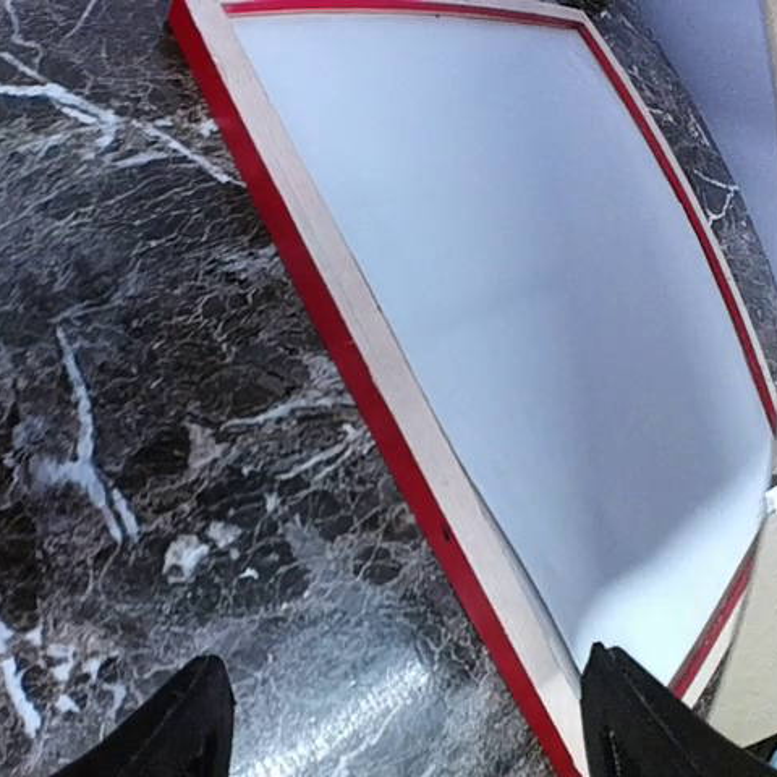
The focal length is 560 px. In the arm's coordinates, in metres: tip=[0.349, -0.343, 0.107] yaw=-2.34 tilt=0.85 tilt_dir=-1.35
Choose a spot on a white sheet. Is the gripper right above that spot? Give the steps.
White sheet: pixel (494, 186)
Where the gripper would land: (258, 618)
Gap right in the picture: about 0.112 m
Gap up in the picture: about 0.200 m
Picture right, in the arm's axes = (cos(yaw), sin(yaw)) = (cos(-2.34), sin(-2.34)) = (-0.696, -0.718)
Picture up, in the arm's axes = (-sin(yaw), cos(yaw)) = (0.718, -0.696)
Move = gap right * picture right + gap up * picture up = 0.112 * (-0.696, -0.718) + 0.200 * (0.718, -0.696) = (0.066, -0.220) m
Target = tip + move = (0.349, -0.343) + (0.066, -0.220) = (0.415, -0.563) m
Length of the move = sqrt(0.066^2 + (-0.220)^2) = 0.230 m
Lined up (within 0.02 m)? 0.230 >= 0.02, so no
